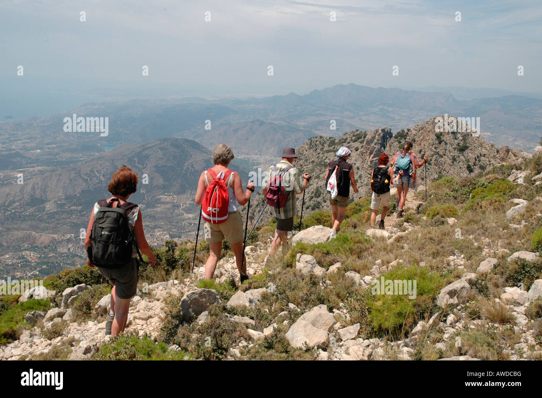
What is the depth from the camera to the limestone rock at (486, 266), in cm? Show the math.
Opposite edges: (477, 271), (497, 260)
Physical size across the view: about 37.7 cm
Apparent size = sqrt((497 - 477)^2 + (271 - 260)^2) = 23 px
Focal length: about 310 px
Depth = focal length * physical size / apparent size = 310 * 37.7 / 23 = 508.1 cm
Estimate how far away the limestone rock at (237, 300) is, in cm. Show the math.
Opposite edges: (226, 304), (250, 304)
Physical size across the view: about 37.1 cm
Apparent size = 250 - 226 = 24 px
Depth = focal length * physical size / apparent size = 310 * 37.1 / 24 = 479.2 cm
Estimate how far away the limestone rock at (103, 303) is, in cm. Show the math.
Opposite edges: (110, 294), (95, 313)
Physical size across the view: about 42.1 cm
Apparent size = sqrt((110 - 95)^2 + (313 - 294)^2) = 24 px
Depth = focal length * physical size / apparent size = 310 * 42.1 / 24 = 543.8 cm
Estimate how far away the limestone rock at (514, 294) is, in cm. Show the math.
Opposite edges: (500, 296), (528, 301)
Physical size across the view: about 38.6 cm
Apparent size = sqrt((528 - 500)^2 + (301 - 296)^2) = 28 px
Depth = focal length * physical size / apparent size = 310 * 38.6 / 28 = 427.4 cm
